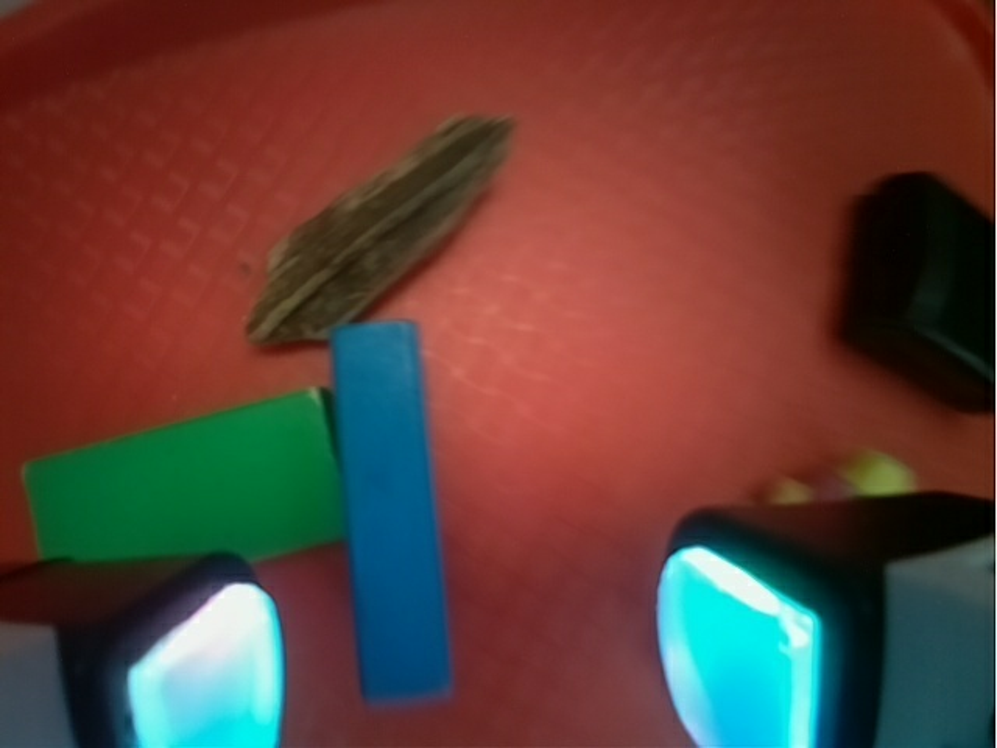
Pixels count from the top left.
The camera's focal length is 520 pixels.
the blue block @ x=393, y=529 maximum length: 6 cm
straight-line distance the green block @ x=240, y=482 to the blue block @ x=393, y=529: 4 cm
